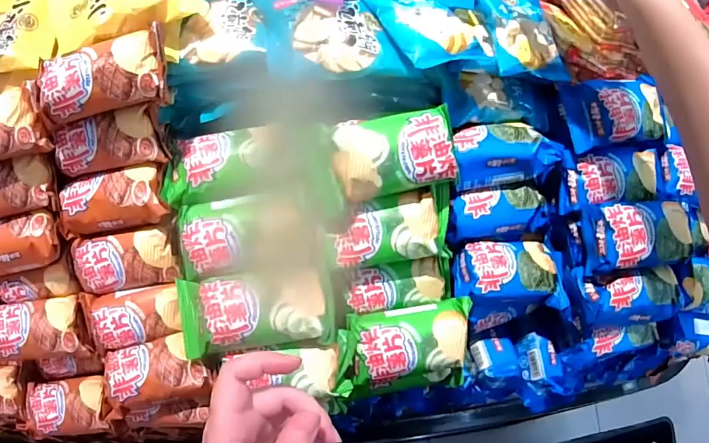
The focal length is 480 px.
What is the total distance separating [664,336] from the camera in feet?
1.271

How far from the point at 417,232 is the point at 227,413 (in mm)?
180

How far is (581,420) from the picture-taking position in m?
1.393

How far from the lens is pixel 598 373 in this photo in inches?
18.67

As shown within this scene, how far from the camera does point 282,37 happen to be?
1.038 ft

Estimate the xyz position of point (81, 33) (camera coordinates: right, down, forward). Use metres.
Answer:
(-0.180, -0.139, 0.276)

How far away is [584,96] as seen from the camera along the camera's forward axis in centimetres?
34.9

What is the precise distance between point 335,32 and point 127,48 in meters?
0.144

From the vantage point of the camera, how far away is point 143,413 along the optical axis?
34.7 cm

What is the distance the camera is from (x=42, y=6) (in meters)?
0.302

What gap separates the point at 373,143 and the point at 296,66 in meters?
0.076

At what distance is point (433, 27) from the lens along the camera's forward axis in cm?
33.2

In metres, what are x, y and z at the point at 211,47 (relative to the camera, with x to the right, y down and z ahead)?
(-0.101, -0.133, 0.331)

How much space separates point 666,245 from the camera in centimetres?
32.8

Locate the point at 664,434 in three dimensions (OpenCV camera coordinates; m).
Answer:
(0.744, 0.442, 0.861)
